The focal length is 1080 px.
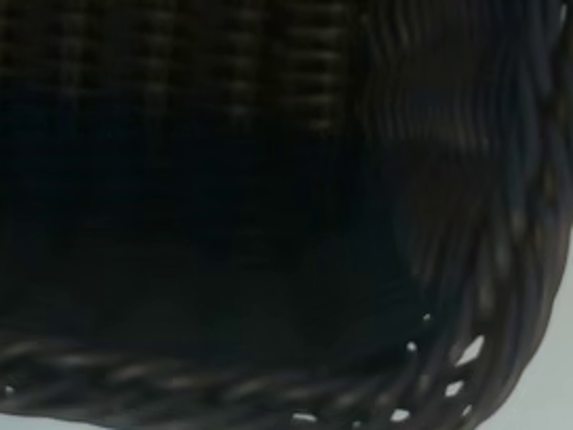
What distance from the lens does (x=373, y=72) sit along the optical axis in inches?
11.08

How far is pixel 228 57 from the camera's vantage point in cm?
28.3

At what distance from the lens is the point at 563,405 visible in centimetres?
31.1

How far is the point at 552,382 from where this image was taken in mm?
310

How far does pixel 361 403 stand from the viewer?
22.2cm

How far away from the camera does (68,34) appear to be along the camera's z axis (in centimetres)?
27.9

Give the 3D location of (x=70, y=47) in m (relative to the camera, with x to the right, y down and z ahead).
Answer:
(-0.056, -0.044, 0.279)

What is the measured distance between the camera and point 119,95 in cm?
28.1

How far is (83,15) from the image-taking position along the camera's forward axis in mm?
279

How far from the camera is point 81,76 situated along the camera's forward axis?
11.01 inches
